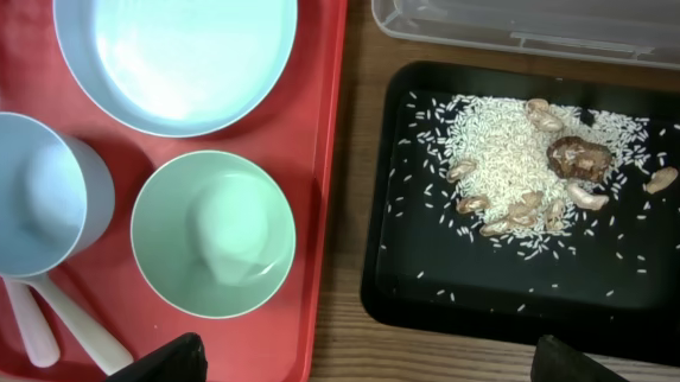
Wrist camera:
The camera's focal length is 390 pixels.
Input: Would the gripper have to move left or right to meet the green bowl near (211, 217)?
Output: left
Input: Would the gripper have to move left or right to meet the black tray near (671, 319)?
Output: right
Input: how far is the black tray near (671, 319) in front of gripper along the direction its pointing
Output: 16.9 cm
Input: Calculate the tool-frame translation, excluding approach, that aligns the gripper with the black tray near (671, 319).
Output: 23.8 cm right, then 13.1 cm down
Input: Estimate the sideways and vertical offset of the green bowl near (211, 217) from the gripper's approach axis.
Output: 12.9 cm left, then 6.3 cm down
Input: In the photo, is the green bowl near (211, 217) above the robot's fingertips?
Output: yes
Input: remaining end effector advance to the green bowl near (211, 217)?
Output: 21.1 cm
